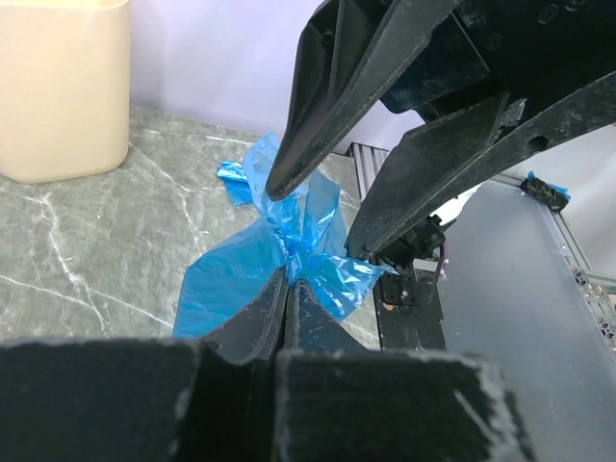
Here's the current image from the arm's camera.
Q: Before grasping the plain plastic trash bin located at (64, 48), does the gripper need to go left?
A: yes
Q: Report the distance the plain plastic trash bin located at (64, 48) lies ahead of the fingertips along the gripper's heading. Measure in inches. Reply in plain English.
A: 12.9 inches ahead.
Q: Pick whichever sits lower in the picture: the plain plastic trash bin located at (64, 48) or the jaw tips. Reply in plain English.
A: The jaw tips are lower in the picture.
